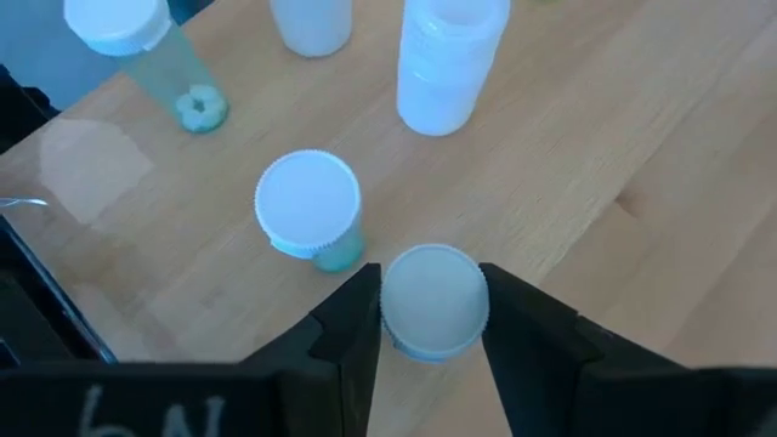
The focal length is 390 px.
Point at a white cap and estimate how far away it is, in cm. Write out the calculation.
Location: (435, 289)
Opposite edges: (434, 244), (434, 362)
Span in the image = 362 - 244 = 118 px
Actual span ≈ 2.8 cm
Depth = focal length · actual span / span in the image = 390 · 2.8 / 118 = 9.3 cm
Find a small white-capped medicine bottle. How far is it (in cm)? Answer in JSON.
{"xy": [128, 29], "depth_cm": 11.2}
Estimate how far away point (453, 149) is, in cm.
16.8
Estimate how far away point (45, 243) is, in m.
0.156
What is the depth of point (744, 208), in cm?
31.7
